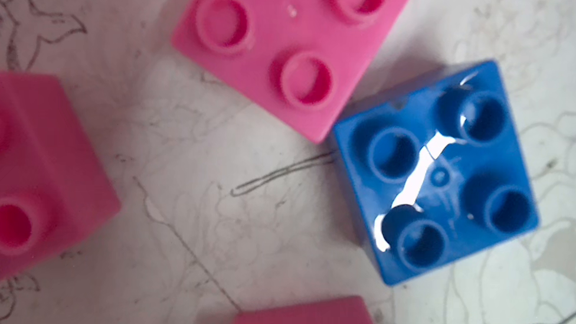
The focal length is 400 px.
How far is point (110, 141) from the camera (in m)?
0.090
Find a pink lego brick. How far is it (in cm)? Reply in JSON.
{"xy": [300, 0], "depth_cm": 6.8}
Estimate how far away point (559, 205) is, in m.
0.095
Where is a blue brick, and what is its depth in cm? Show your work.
Pixel: (429, 152)
Edge pixels: (354, 197), (519, 144)
Size in the image = sqrt((519 - 354)^2 + (197 - 144)^2) = 173 px
Physical size: about 3.1 cm
Depth = focal length * physical size / size in the image = 400 * 3.1 / 173 = 7.2 cm
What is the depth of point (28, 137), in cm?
7.0
